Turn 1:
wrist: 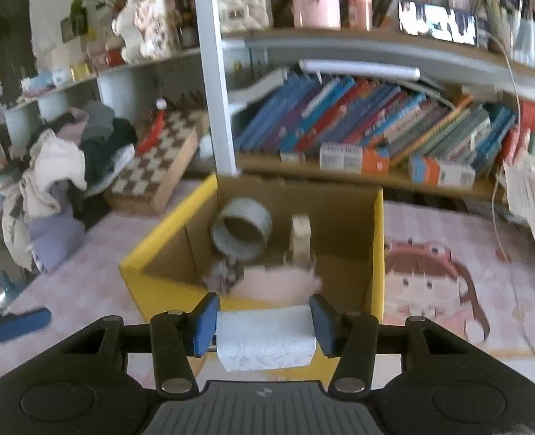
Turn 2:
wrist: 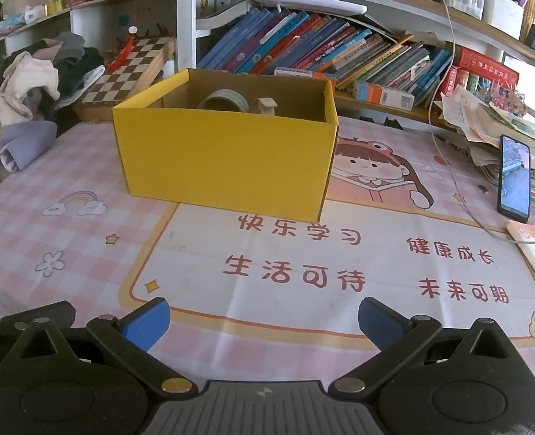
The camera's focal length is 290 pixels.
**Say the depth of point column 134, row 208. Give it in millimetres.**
328 mm from the camera.

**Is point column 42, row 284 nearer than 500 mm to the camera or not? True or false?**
true

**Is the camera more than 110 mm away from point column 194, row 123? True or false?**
true

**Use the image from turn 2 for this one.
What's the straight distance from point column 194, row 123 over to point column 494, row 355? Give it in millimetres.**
About 286 mm, straight-line.

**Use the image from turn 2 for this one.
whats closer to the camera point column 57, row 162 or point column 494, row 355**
Point column 494, row 355.

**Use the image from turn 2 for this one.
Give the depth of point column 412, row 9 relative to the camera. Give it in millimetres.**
Point column 412, row 9 sits about 529 mm away.

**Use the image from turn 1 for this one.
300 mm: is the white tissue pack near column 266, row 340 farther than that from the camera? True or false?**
false

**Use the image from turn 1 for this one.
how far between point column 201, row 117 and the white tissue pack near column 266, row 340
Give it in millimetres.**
I'd say 611 mm.

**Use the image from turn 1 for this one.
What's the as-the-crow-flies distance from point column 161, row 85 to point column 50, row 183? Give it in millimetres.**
Around 595 mm, point to point.

